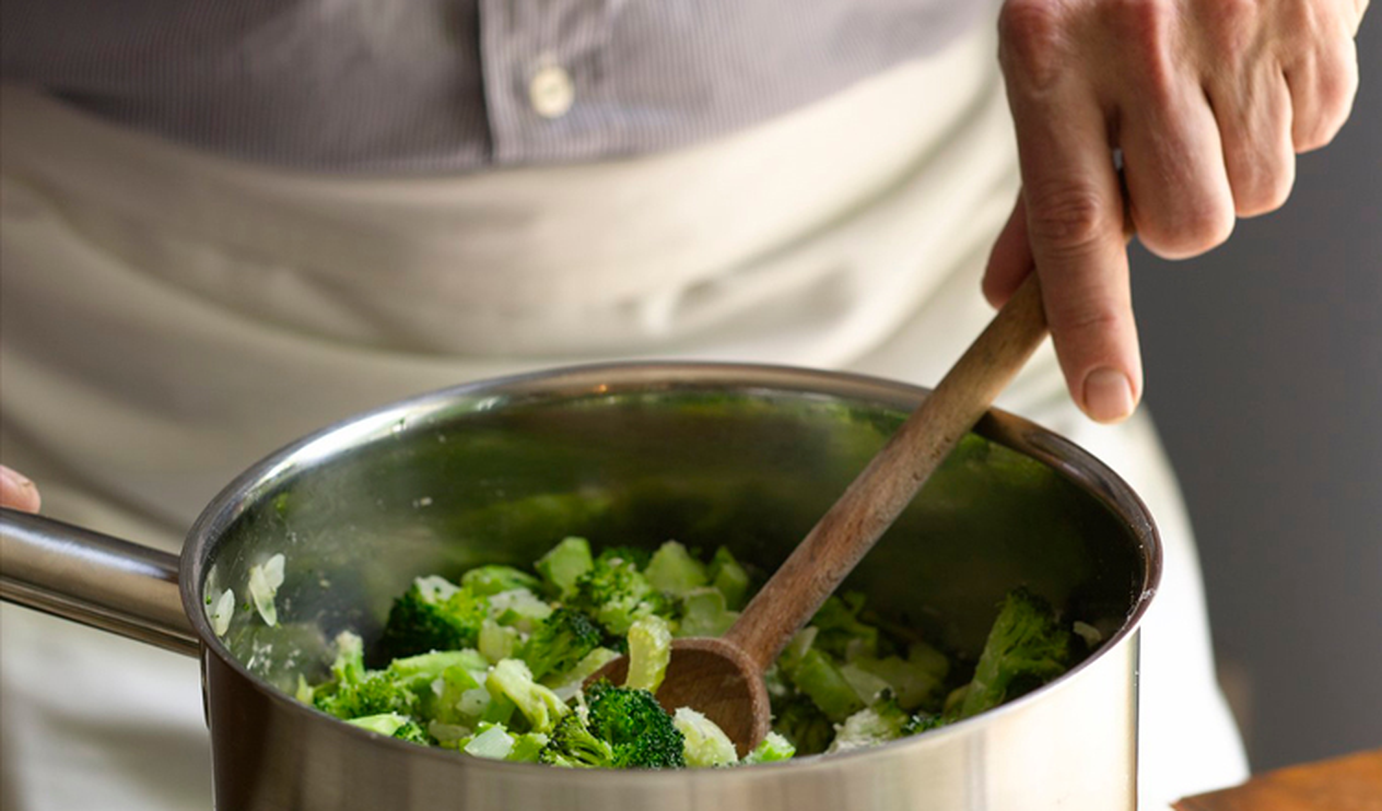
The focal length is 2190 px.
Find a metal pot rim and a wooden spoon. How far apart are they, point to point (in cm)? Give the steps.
Metal pot rim: at (666, 376), depth ≈ 48.7 cm
Wooden spoon: at (843, 535), depth ≈ 46.0 cm
Difference in the image plane ≈ 5.0 cm
Depth difference = 48.7 − 46.0 = 2.7 cm
Total distance = √(difference in the image plane² + depth difference²) = √(5.0² + 2.7²) = 5.7 cm
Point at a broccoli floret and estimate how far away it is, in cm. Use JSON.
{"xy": [1018, 653], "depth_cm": 45.3}
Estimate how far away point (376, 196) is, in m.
0.563
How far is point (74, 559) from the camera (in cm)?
40.6
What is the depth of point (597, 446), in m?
0.495
